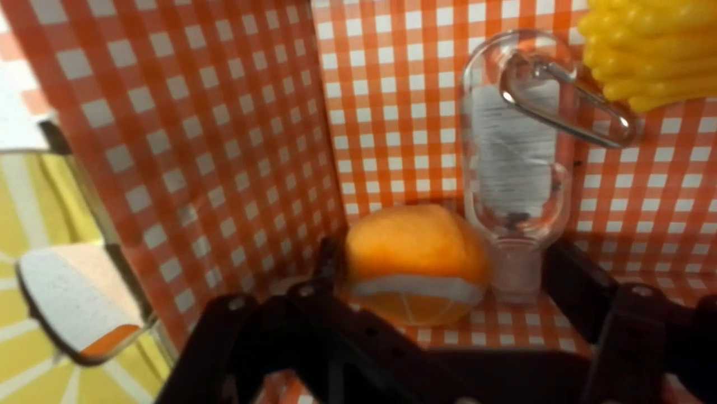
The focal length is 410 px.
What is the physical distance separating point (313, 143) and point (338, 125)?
0.044 feet

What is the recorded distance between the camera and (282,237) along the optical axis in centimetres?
15.0

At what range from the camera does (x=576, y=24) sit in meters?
0.13

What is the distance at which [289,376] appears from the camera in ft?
0.51

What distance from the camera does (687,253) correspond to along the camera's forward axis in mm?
164

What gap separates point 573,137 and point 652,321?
0.07 m

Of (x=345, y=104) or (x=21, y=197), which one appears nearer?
(x=21, y=197)

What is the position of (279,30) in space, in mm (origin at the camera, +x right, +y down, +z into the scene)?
(-27, -59, 140)

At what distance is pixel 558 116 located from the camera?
13.8 centimetres

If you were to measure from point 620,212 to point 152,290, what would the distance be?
0.542ft

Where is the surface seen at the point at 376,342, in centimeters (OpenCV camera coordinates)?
(0.4, 3.0, 8.9)

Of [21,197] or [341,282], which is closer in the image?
[21,197]

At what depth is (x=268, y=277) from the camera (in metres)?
0.14

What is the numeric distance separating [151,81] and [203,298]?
6.0 cm

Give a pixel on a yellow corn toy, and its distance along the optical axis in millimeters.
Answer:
(653, 54), 110 millimeters

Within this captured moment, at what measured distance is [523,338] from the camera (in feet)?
0.51

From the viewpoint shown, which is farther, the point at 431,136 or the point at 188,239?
the point at 431,136

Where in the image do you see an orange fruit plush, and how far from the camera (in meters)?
(415,246), 0.150 meters

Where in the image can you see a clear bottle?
(518, 157)

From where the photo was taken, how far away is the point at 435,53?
0.15 meters
